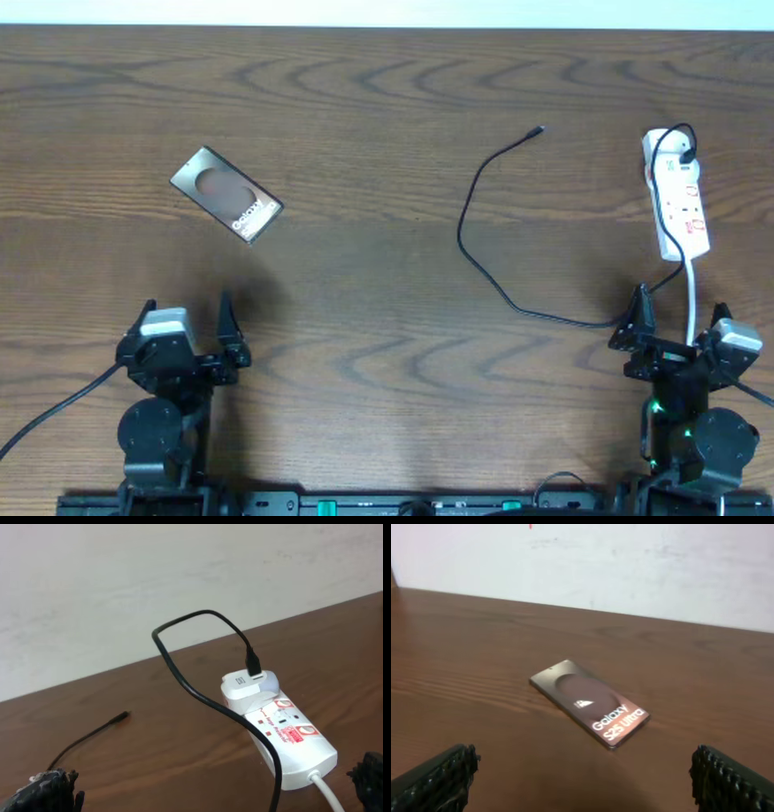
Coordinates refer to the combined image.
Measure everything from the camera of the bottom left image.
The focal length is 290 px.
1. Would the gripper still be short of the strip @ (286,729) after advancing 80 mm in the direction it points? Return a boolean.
True
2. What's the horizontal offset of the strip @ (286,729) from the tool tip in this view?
Right: 87 mm
